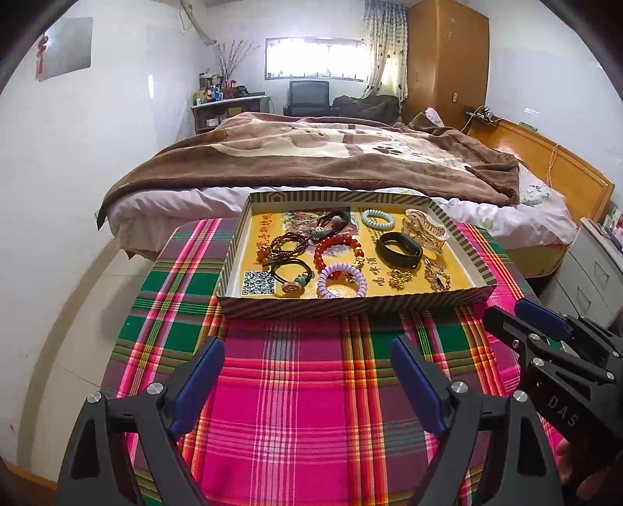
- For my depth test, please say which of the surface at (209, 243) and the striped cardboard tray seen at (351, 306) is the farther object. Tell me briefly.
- The surface at (209, 243) is deeper.
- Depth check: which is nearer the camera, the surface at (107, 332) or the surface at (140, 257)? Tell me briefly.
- The surface at (107, 332) is closest.
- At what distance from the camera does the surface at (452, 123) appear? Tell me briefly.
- 147.6 cm or so.
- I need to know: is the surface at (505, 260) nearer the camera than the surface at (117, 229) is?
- yes
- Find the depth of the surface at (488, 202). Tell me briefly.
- Depth: 64.8 cm.
